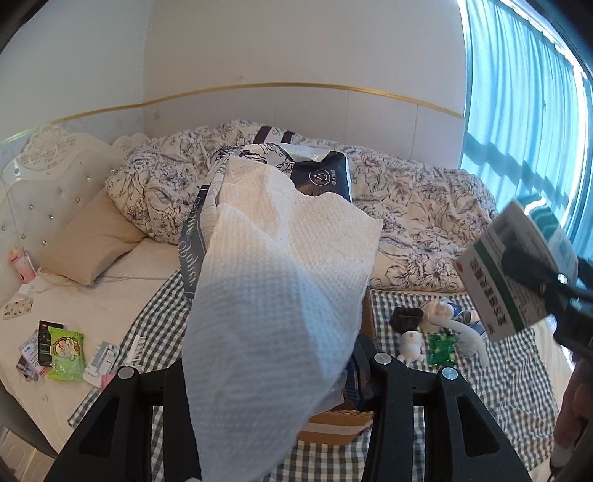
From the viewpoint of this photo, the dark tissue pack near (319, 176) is 11.0 cm away.
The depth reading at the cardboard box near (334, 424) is 19.8 cm.
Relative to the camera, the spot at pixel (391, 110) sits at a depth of 106.9 cm.
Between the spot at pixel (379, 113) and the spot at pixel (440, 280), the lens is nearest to the spot at pixel (440, 280).
